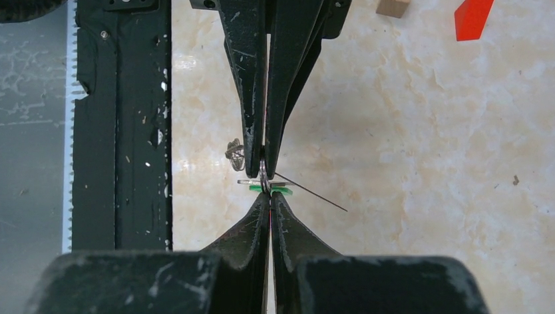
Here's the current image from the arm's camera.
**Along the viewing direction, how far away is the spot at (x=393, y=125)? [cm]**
32

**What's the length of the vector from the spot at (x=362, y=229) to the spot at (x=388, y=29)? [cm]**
23

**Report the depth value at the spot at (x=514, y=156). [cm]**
31

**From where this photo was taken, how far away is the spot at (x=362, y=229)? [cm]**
31

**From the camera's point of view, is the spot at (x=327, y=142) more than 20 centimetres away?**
Yes

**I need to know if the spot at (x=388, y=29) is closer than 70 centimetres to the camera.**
Yes

